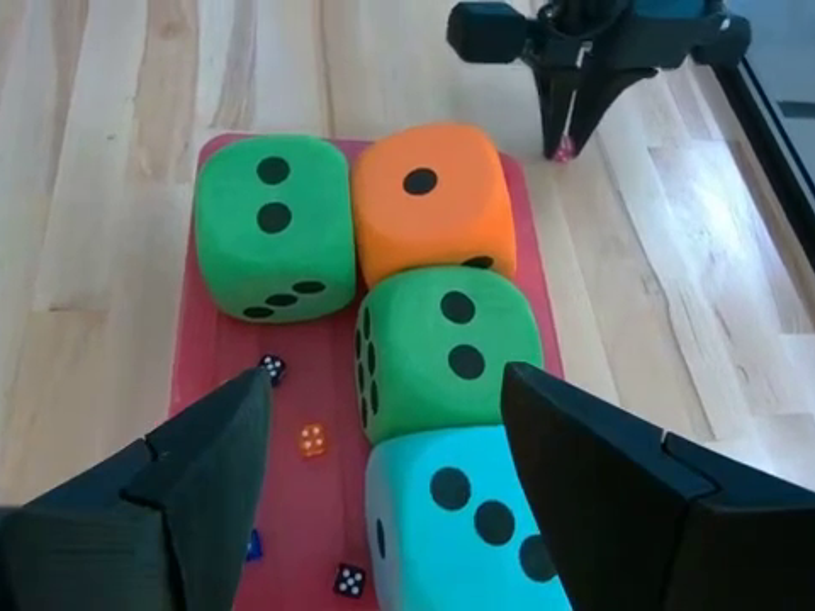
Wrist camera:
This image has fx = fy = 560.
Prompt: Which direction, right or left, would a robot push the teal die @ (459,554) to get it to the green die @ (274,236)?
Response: left

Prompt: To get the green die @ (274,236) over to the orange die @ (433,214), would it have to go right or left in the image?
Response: right

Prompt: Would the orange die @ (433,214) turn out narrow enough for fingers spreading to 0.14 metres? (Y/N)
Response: Y

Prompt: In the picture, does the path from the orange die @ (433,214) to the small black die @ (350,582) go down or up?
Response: down

